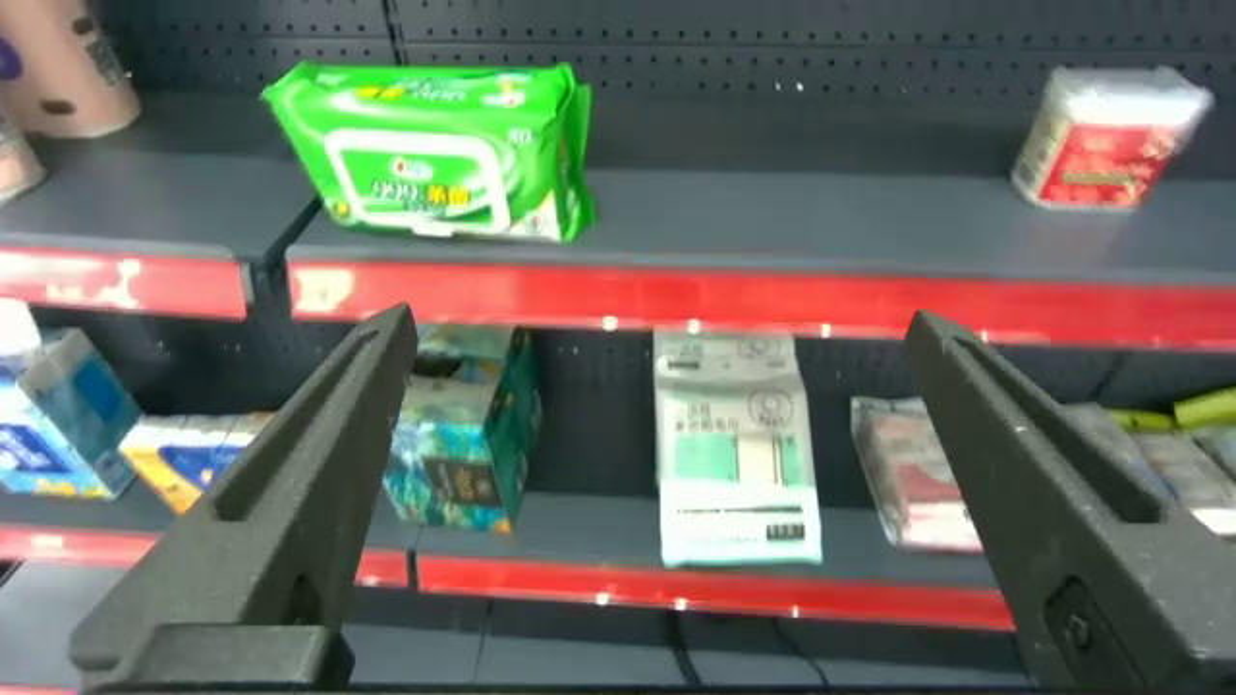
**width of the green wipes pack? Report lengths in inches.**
4.5

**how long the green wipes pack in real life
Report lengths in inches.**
7.9

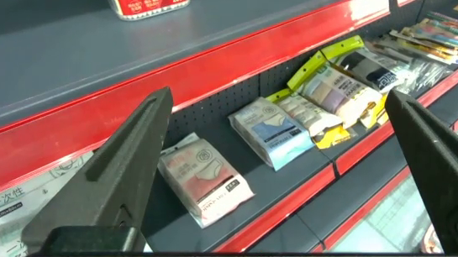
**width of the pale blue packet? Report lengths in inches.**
5.1

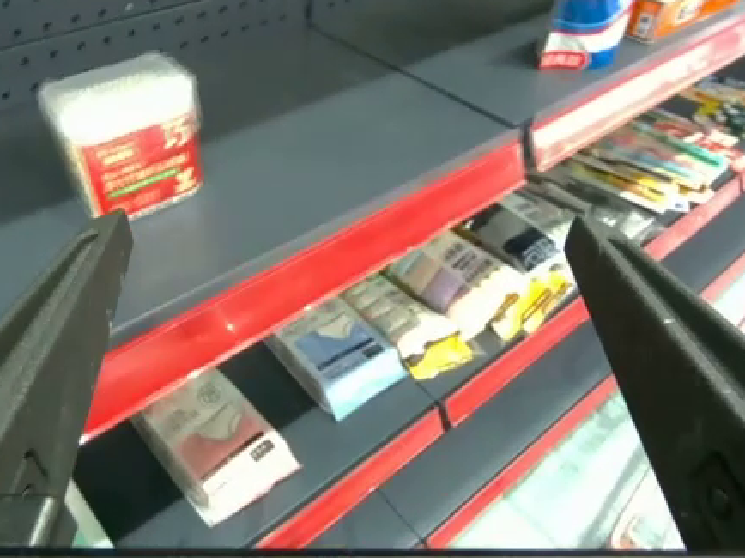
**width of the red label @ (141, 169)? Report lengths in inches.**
3.0

